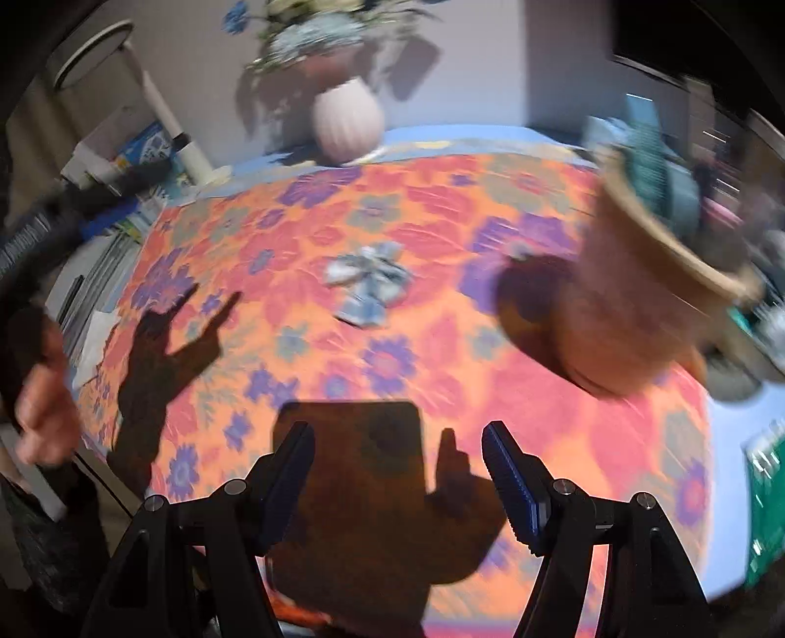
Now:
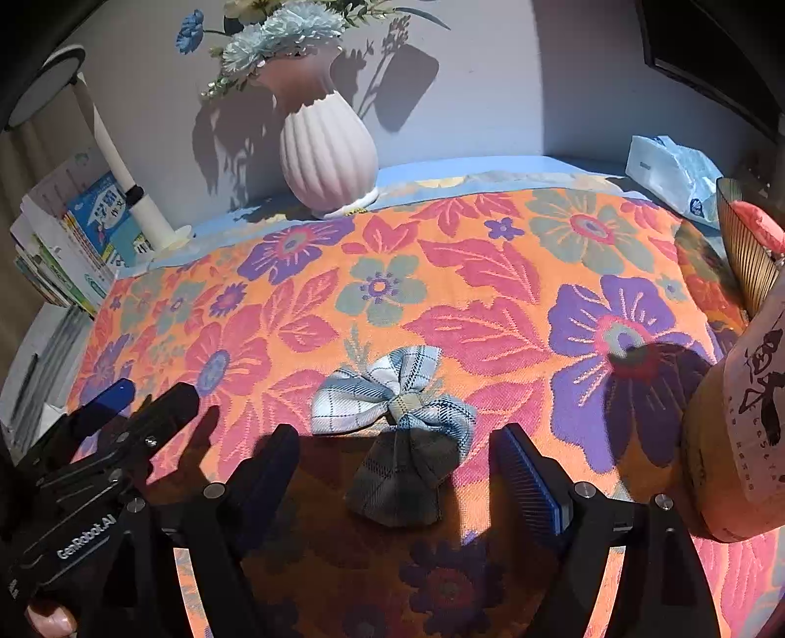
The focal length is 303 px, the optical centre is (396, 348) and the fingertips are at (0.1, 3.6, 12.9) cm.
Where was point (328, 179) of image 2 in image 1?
[347, 140]
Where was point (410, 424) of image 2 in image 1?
[377, 274]
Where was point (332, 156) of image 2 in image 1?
[351, 124]
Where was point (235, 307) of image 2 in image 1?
[277, 223]
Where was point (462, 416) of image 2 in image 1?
[405, 272]
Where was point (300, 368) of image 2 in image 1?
[319, 254]
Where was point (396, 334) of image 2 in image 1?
[379, 236]
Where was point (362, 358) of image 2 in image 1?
[357, 248]
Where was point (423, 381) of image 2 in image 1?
[389, 258]
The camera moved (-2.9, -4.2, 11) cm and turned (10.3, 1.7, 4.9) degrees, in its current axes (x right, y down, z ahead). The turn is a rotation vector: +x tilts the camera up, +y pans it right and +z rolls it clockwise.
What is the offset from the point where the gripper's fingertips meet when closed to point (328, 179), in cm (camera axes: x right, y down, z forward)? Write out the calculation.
Match in image 1: (347, 140)
Lens distortion: too large to triangulate
Depth ≈ 22.9 cm
Right of the camera ≈ -5.9 cm
Down from the camera ≈ -14.6 cm
Offset = (right, down, depth) − fingertips = (-5.9, -14.6, 22.9) − (0.1, 3.6, 12.9) = (-6.0, -18.2, 10.0) cm
Would the fingertips close on that exact spot? no
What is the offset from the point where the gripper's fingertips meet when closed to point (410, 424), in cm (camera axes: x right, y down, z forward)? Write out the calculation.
Match in image 1: (377, 274)
Lens distortion: small
Without the rotation = (377, 274) rotated by (-10.3, -1.7, -4.9) degrees = (365, 332)
Parallax in y = 332 − 424 = -92 px
Pixels from centre = 332 − 348 = -16 px
Depth = (focal length × move down − pixels from centre × move ahead) ÷ parallax = (303 × (-4.2) − (-16) × 11) ÷ (-92) = (-1272.6 − (-176)) ÷ (-92) = -1096.6 ÷ (-92) = 11.9 cm
Right of the camera = (x − centre x) × depth ÷ focal length = (410 − 396) × 11.9 ÷ 303 = 0.5 cm
Down from the camera = (y − centre y) × depth ÷ focal length = (424 − 348) × 11.9 ÷ 303 = 3.0 cm
Offset = (right, down, depth) − fingertips = (0.5, 3.0, 11.9) − (0.1, 3.6, 12.9) = (0.4, -0.6, -1.0) cm
Would the fingertips close on that exact spot? yes
